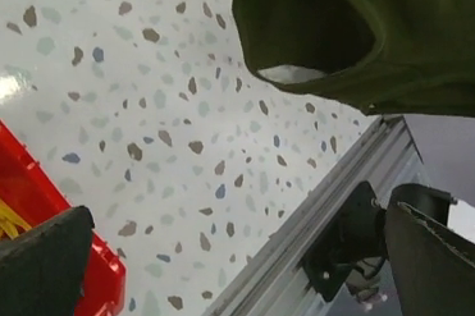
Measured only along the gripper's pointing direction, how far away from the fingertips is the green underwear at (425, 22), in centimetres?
19.9cm.
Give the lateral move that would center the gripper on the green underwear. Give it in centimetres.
11.8cm to the right.
